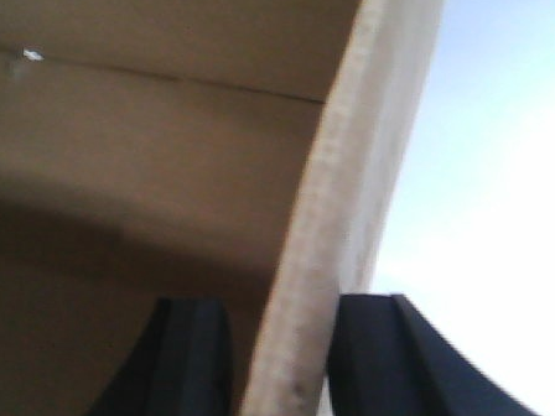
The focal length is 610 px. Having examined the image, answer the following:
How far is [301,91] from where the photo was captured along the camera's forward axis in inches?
13.53

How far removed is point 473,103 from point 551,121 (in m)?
0.06

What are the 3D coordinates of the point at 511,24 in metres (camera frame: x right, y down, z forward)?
(0.197, -0.156, 0.521)

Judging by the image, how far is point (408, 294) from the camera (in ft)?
1.41

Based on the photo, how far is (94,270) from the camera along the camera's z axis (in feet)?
1.15

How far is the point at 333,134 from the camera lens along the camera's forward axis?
9.1 cm

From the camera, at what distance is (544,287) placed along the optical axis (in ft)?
1.40

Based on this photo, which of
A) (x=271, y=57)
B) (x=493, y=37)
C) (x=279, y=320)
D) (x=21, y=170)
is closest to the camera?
(x=279, y=320)

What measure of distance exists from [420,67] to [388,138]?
0.372 ft

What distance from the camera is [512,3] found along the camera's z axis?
0.53m

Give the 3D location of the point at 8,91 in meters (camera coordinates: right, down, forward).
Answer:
(-0.172, -0.075, 0.395)

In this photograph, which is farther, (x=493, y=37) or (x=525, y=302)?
(x=493, y=37)

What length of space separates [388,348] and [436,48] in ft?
1.54

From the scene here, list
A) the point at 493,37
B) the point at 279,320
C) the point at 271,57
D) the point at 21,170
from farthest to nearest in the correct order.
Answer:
the point at 493,37, the point at 21,170, the point at 271,57, the point at 279,320

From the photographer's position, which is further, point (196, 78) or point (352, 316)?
point (196, 78)

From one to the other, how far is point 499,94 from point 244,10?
0.959 ft

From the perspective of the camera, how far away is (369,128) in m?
0.10

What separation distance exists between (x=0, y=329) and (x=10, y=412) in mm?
46

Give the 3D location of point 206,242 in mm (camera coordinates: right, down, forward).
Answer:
(-39, 19, 343)

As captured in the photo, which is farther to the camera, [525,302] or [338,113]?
[525,302]

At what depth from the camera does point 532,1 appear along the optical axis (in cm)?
53.0

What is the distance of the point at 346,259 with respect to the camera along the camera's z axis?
10.9cm

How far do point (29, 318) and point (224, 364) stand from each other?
0.28 m
